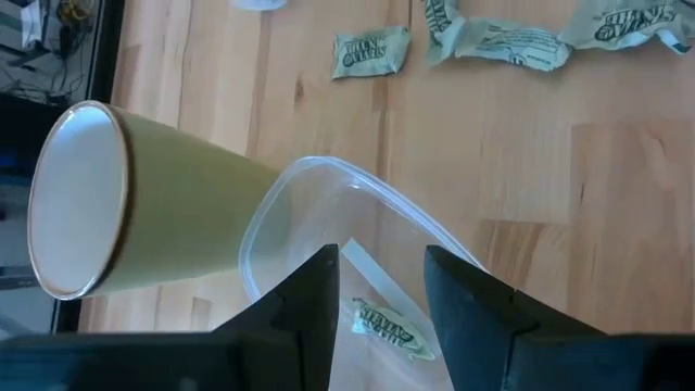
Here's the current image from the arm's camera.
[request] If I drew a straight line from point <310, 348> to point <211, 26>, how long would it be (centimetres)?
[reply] Approximately 33 centimeters.
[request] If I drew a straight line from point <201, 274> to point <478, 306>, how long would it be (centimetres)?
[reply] Approximately 17 centimeters.
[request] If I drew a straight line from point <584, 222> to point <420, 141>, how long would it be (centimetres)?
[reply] Approximately 9 centimeters.
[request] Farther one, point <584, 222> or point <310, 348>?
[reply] Point <584, 222>.
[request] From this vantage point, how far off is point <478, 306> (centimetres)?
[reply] Approximately 7 centimeters.
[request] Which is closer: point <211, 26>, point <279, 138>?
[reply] Point <279, 138>.
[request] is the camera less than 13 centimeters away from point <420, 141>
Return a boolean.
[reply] False
